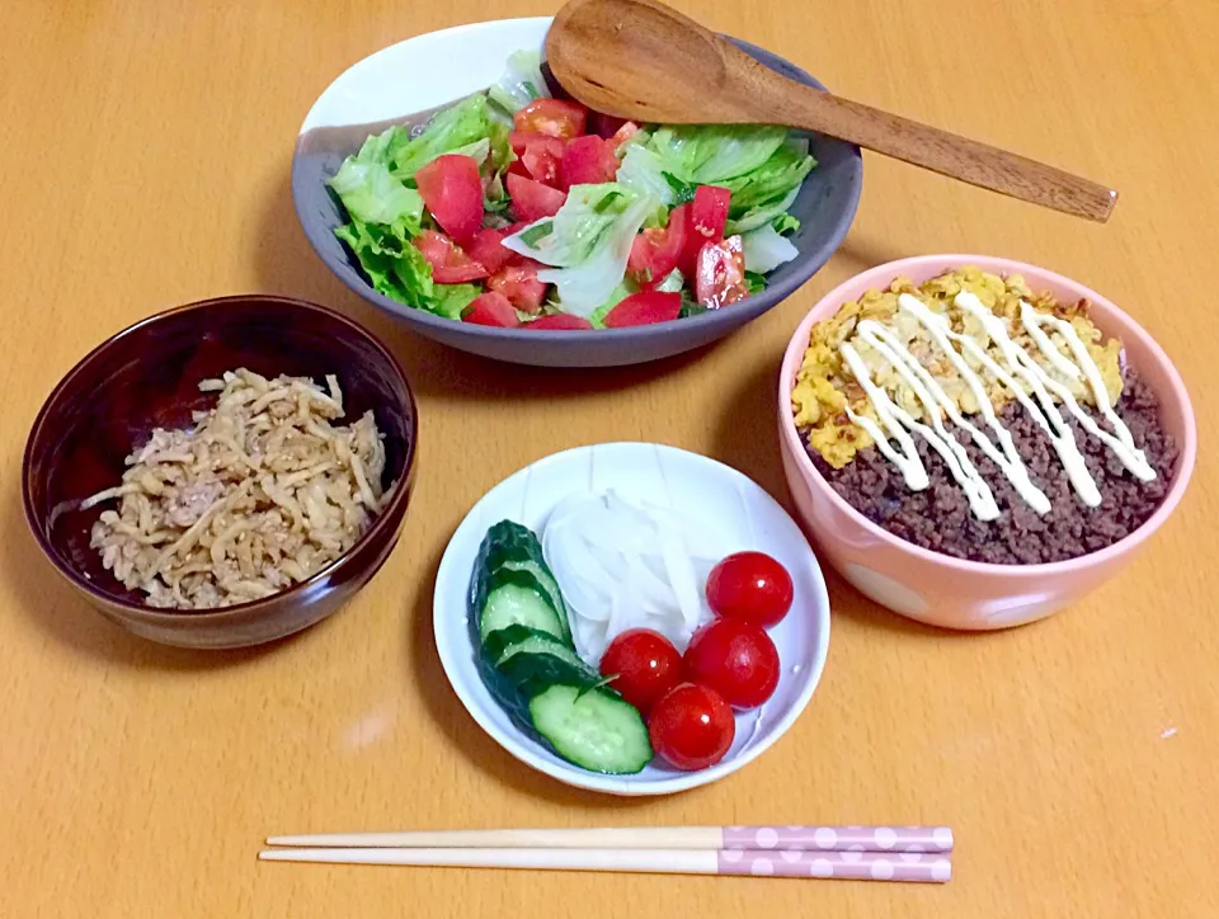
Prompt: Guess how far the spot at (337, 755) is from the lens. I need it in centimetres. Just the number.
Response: 53.3

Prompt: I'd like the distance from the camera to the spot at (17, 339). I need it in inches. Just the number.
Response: 24.9

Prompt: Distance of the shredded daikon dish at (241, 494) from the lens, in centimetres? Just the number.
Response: 55.2

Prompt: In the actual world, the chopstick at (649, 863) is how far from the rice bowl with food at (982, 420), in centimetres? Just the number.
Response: 18.6

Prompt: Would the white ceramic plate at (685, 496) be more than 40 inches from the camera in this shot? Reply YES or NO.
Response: NO

